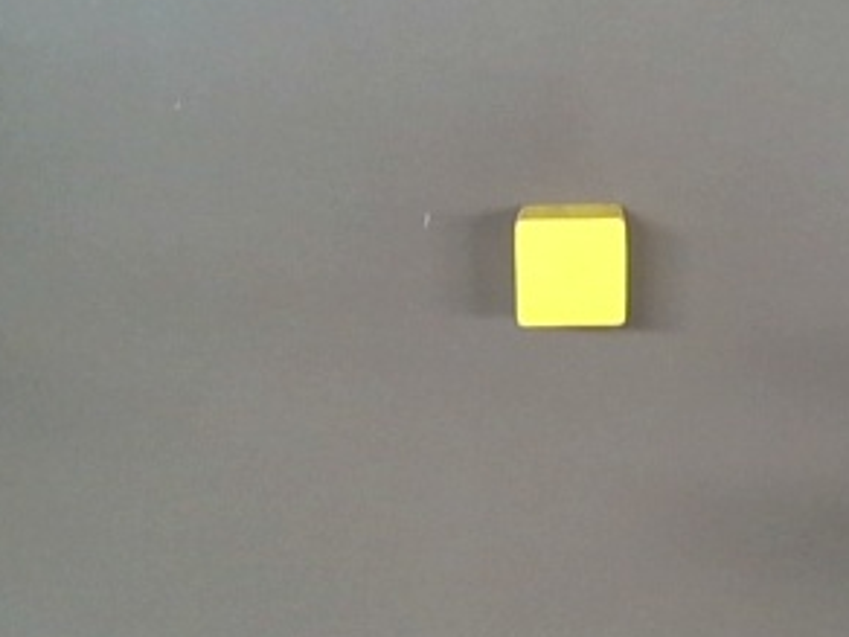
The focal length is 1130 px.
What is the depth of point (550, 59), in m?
0.533
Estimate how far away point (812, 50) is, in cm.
53.0
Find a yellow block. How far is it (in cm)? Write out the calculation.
Location: (568, 245)
Edges: (571, 205), (571, 327)
Size in the image = 327 − 205 = 122 px
Actual size ≈ 5.5 cm
Distance = focal length × actual size ÷ size in the image = 1130 × 5.5 ÷ 122 = 50.9 cm
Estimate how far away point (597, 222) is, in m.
0.502
